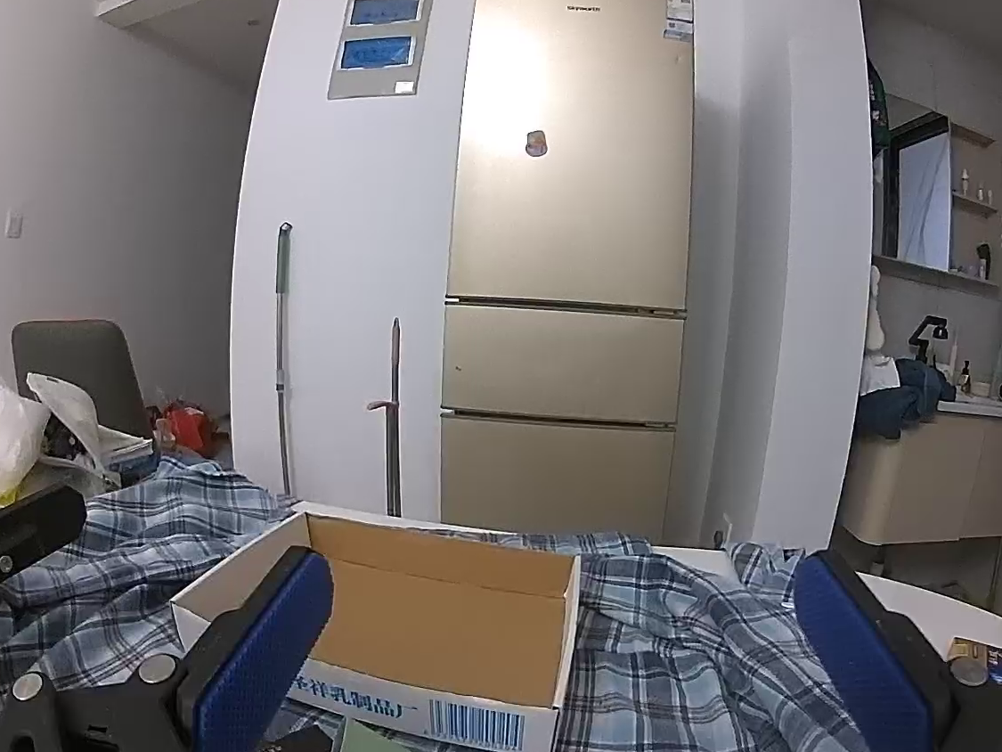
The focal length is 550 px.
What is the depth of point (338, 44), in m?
1.52
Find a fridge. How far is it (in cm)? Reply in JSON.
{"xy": [564, 318], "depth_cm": 115.4}
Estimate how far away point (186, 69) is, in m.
2.32
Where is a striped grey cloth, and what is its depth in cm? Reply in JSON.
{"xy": [707, 736], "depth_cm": 25.9}
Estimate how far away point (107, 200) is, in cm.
200.1
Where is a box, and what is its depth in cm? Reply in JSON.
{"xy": [451, 640], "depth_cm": 34.2}
